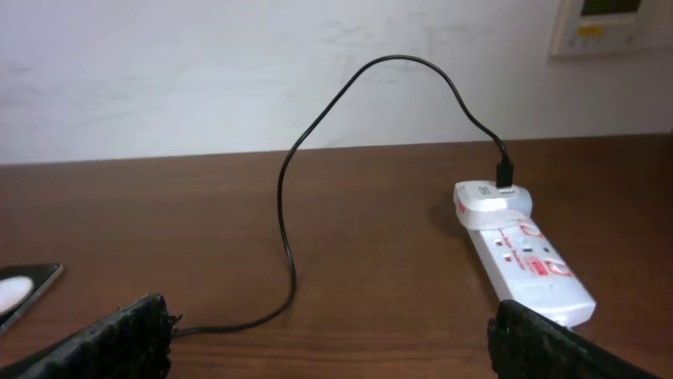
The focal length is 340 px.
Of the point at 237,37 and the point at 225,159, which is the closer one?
the point at 237,37

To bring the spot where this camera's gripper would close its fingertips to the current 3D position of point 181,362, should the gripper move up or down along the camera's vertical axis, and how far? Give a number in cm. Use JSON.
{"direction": "down", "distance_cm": 10.4}

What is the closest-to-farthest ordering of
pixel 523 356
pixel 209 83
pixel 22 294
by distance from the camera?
pixel 523 356 → pixel 22 294 → pixel 209 83

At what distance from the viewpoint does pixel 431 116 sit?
593 mm

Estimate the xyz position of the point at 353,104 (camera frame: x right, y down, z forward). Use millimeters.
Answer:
(35, -143, 586)

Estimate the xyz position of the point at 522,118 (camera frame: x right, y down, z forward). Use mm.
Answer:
(329, -122, 591)

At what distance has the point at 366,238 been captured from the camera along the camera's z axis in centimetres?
39.1

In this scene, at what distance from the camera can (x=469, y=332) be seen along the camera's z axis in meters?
0.276

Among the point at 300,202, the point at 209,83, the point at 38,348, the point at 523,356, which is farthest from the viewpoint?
the point at 209,83

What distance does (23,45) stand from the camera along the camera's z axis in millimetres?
543

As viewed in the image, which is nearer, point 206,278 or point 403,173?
point 206,278

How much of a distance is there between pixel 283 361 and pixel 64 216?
1.339 feet

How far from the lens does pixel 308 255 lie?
0.372 meters

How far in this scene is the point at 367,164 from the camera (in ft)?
1.816

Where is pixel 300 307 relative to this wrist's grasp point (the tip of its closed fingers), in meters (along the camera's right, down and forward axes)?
(-0.030, 0.074, 0.215)

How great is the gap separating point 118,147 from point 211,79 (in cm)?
23.2

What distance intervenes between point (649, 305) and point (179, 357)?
0.395 meters

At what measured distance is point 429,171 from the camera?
52.2 cm

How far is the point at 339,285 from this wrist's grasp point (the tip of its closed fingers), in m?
0.243

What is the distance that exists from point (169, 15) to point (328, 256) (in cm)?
44.8

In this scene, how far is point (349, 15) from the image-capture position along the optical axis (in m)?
0.518

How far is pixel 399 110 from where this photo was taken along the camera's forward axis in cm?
58.8

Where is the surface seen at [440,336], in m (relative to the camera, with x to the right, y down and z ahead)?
(0.086, 0.120, 0.275)

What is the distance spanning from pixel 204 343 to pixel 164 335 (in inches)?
8.64

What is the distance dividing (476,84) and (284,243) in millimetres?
415

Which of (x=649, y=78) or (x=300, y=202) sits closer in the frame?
(x=300, y=202)

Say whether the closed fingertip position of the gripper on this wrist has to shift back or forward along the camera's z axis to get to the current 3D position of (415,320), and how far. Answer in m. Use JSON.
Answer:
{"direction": "forward", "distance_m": 0.195}
